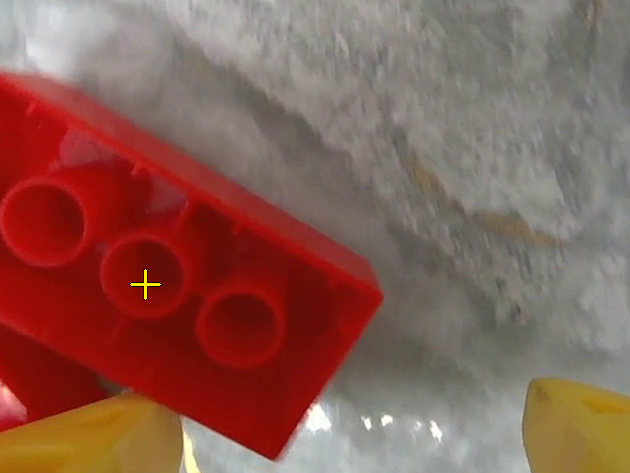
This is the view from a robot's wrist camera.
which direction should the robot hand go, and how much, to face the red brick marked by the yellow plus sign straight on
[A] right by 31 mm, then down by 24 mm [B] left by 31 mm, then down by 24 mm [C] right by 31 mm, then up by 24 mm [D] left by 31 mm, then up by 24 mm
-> D
